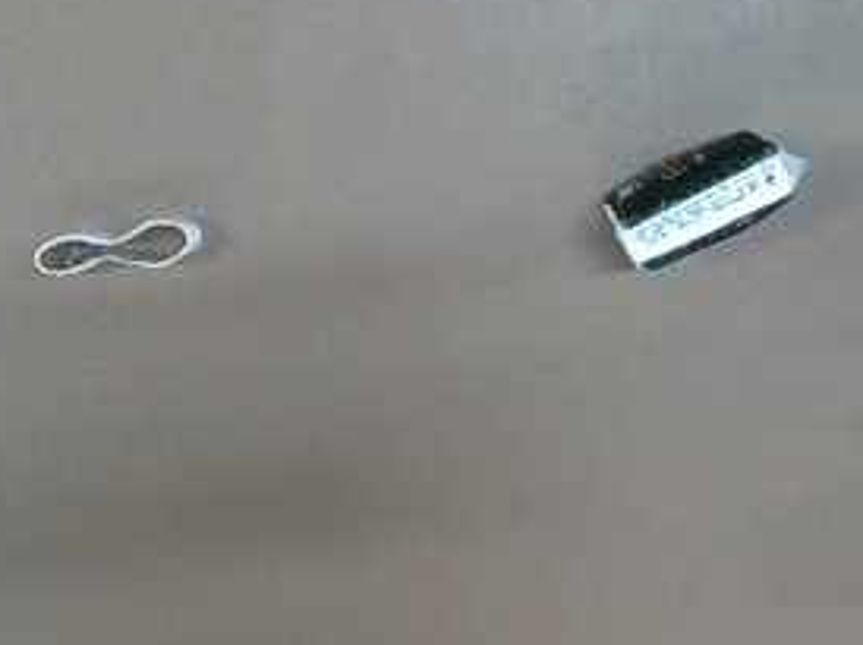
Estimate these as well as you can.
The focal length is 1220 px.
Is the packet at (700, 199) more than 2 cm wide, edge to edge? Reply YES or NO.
YES.
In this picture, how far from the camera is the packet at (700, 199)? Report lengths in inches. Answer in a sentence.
The z-distance from the camera to the packet at (700, 199) is 20.5 in.
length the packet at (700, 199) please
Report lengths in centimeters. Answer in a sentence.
The actual length of the packet at (700, 199) is close to 8.2 cm.
